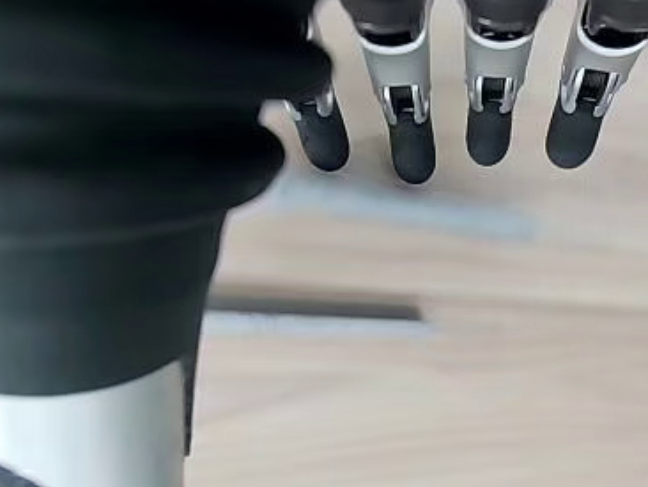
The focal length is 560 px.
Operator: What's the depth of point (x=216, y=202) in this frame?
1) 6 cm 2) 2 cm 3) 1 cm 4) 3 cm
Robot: 1
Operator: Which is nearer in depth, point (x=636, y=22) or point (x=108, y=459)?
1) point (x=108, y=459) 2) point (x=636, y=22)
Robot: 1
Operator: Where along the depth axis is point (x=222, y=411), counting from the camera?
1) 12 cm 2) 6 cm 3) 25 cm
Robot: 3
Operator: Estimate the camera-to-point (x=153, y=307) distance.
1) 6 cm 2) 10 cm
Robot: 1
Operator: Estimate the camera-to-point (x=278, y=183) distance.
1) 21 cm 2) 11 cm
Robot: 1
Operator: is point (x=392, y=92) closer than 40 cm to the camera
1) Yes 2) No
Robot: 1
